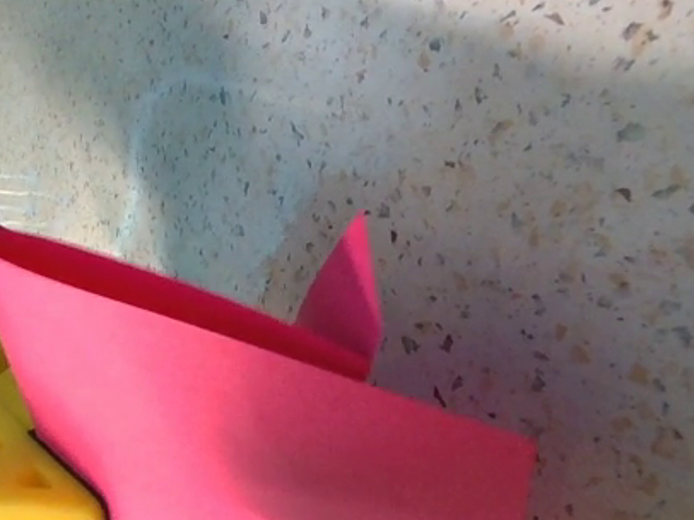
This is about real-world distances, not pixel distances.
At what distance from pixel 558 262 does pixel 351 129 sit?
0.058 metres

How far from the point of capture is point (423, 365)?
0.126 m

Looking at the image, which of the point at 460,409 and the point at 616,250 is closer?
the point at 616,250

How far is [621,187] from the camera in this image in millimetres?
96

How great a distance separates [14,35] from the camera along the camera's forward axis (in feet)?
1.338

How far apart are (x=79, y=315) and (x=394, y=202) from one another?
64mm

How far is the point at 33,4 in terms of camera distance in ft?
1.209

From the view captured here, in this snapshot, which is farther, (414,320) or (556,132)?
(414,320)

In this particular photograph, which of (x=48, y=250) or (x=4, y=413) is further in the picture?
(x=4, y=413)

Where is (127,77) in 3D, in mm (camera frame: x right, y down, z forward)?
(-82, -68, 249)

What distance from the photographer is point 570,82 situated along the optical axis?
0.337 ft

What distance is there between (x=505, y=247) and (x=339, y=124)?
5.2 cm

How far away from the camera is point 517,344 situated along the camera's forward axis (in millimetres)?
109

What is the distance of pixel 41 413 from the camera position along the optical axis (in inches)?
4.64

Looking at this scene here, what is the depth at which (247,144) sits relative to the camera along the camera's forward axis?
179 millimetres

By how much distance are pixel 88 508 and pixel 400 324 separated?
0.070m

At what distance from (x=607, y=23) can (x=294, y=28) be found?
8.1 cm

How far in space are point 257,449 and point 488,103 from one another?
0.067 meters

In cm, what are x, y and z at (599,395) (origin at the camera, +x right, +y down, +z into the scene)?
(3.6, 2.0, 9.8)

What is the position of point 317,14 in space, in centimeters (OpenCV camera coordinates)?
(-0.7, -5.4, 15.3)

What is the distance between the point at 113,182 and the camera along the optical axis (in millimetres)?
263
